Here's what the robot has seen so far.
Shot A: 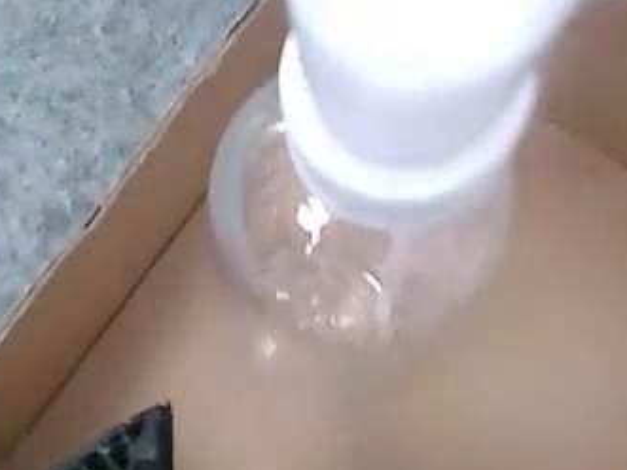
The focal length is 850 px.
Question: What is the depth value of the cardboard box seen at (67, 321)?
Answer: 17.2 centimeters

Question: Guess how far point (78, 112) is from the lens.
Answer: 22.2 centimeters

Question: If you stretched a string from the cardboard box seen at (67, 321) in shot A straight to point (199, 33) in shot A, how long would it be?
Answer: 9.7 centimeters

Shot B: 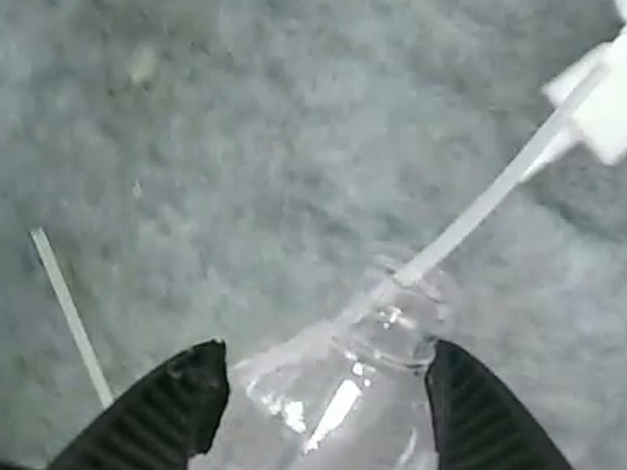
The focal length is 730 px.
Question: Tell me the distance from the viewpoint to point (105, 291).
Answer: 20.6 centimeters

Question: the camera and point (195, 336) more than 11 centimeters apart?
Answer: yes

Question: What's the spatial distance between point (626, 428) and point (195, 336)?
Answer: 13.3 centimeters

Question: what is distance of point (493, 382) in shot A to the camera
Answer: 20.5 centimeters

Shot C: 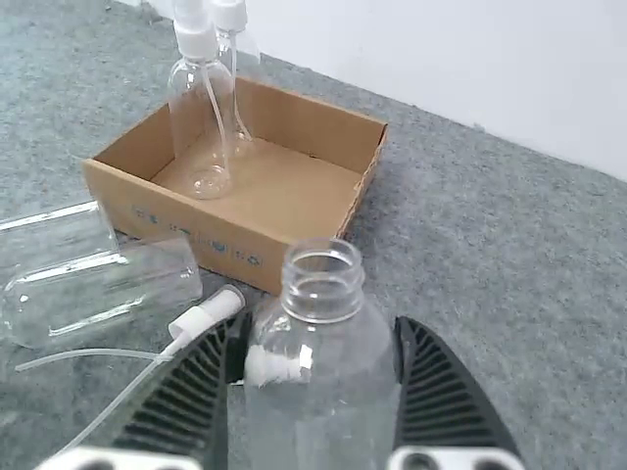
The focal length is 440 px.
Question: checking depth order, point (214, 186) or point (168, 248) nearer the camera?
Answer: point (168, 248)

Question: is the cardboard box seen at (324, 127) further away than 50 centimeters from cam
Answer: no

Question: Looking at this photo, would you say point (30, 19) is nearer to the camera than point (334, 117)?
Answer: no

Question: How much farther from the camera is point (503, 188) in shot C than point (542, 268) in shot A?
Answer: 18.6 centimeters

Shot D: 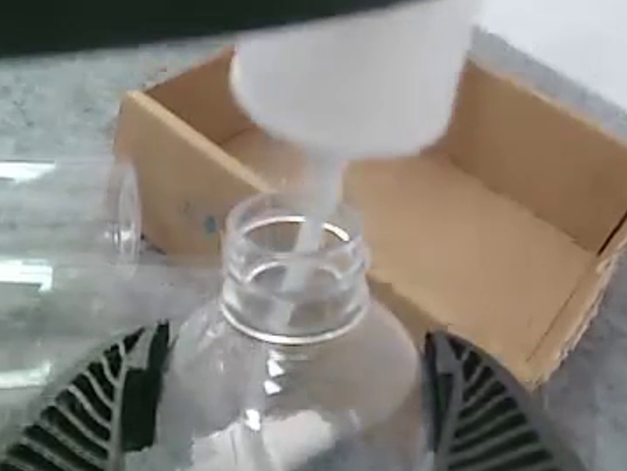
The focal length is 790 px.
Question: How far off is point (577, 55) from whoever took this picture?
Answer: 47.6 centimeters

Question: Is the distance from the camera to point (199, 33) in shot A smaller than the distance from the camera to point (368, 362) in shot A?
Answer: no

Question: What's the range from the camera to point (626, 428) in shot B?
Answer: 22.0 centimeters

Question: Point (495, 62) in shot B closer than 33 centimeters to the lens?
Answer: yes

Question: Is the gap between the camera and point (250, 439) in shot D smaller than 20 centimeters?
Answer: yes

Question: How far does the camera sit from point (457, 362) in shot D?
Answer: 11.9 centimeters

